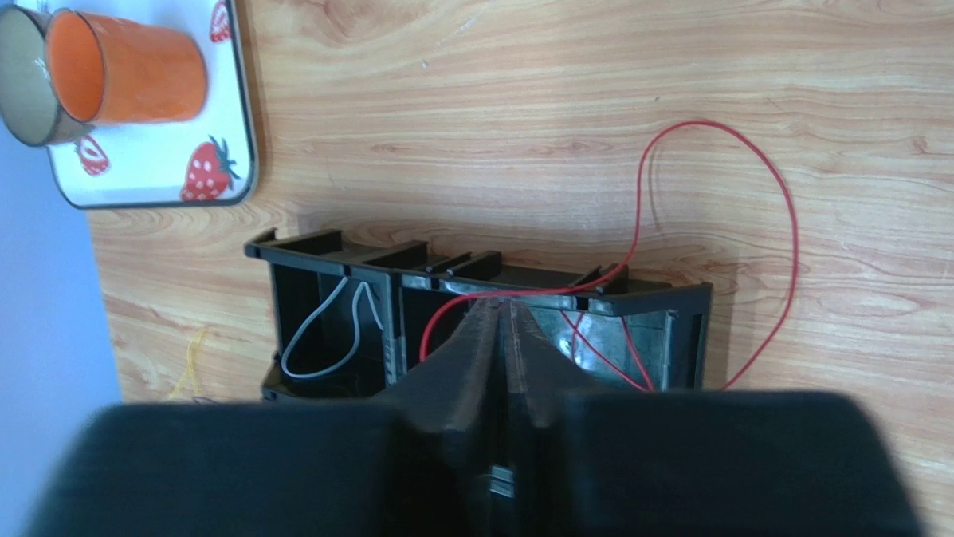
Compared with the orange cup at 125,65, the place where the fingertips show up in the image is lower.
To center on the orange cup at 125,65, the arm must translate left.
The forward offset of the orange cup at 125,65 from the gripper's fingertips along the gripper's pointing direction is 28.2 cm.
